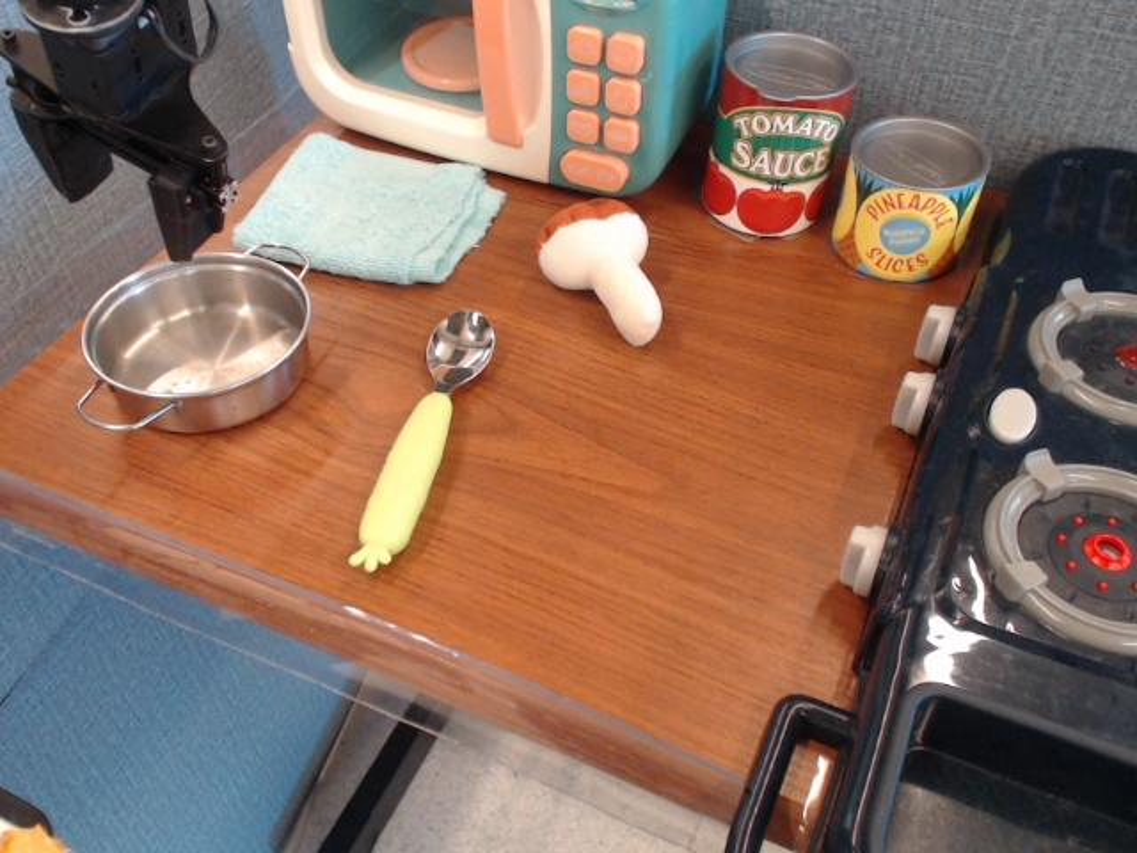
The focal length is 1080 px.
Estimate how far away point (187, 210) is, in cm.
41.1
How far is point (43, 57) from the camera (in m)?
0.403
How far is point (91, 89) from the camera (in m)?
0.382
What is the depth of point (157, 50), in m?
0.389
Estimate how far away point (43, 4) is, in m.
0.354
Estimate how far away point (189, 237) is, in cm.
42.5
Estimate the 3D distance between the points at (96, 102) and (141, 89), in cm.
1.6
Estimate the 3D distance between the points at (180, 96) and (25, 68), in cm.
5.6
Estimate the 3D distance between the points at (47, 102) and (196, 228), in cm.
7.0
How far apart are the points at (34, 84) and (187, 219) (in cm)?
7.6
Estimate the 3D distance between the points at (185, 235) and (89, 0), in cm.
9.6
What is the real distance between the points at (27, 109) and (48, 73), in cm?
1.9
